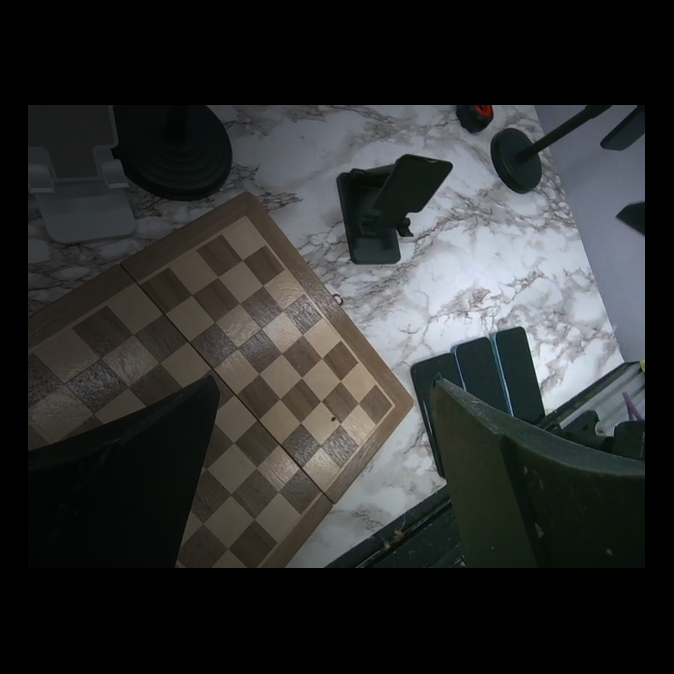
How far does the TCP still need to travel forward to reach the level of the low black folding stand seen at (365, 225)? Around 11.5 inches.
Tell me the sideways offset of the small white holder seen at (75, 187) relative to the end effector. 8.2 inches left.
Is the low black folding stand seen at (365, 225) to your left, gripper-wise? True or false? False.
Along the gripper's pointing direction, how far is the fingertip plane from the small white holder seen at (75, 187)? Around 8.3 inches.
